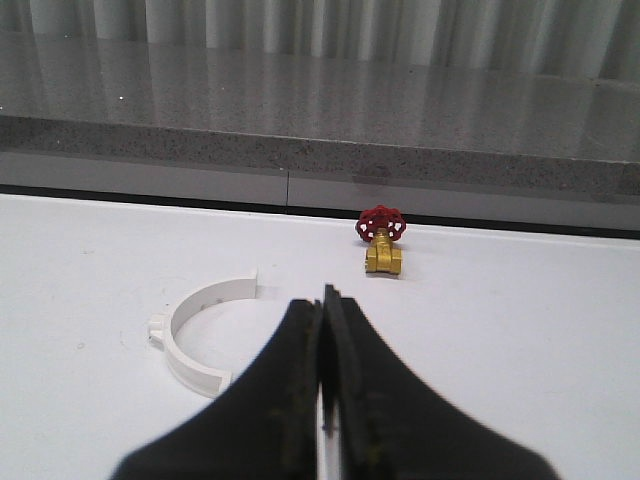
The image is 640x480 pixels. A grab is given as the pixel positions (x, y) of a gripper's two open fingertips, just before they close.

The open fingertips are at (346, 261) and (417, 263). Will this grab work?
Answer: Yes

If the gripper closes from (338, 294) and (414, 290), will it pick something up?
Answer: No

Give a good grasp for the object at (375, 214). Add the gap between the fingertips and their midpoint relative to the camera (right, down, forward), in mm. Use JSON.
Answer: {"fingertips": [[359, 270], [416, 244]], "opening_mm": 87, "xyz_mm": [69, 40, 499]}

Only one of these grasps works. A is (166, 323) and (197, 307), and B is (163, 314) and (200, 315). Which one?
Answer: B

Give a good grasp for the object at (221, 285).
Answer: [[153, 325], [192, 326]]

